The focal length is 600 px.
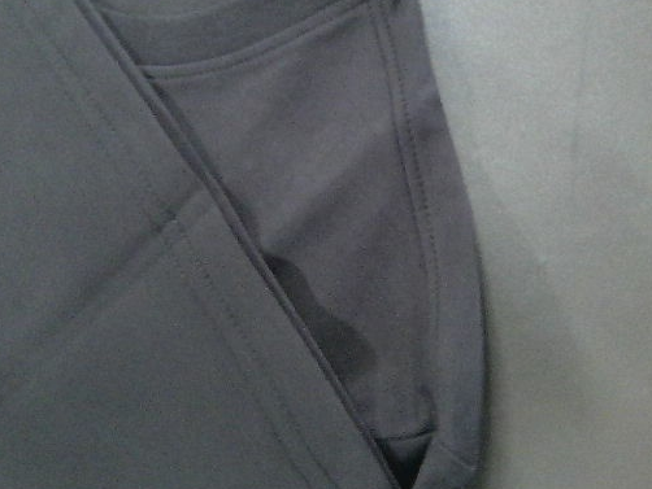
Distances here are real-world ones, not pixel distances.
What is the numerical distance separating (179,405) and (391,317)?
0.069 m

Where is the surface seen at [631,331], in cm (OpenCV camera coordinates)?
(7.9, 2.2, 15.3)

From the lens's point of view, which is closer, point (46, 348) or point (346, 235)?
point (346, 235)

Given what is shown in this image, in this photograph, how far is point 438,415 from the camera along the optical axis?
0.160 meters

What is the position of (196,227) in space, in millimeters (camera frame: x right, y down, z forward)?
(-39, -5, 184)

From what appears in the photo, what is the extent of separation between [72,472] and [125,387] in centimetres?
3.2

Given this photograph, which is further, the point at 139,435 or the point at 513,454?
the point at 139,435

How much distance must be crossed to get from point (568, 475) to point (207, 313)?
10.9 cm

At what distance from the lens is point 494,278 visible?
16.2cm

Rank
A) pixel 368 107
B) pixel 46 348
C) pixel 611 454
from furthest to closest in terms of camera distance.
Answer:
1. pixel 46 348
2. pixel 368 107
3. pixel 611 454

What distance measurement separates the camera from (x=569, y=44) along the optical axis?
0.529 feet

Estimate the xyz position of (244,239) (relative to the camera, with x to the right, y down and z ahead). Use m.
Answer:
(-0.024, -0.002, 0.180)

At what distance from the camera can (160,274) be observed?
0.187 m

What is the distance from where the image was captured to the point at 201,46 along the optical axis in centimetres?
18.9

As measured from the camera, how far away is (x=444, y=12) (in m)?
0.170

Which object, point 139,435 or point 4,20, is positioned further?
point 4,20

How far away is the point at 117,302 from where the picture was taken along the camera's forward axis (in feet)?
0.623

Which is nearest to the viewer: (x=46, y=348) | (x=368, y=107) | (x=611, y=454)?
(x=611, y=454)

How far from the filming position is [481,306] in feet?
0.529

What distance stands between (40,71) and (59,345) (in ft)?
0.299

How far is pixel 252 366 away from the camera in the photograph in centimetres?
17.7

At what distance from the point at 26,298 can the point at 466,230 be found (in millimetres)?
142

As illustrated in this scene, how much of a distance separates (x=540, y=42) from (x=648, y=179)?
4.7 cm
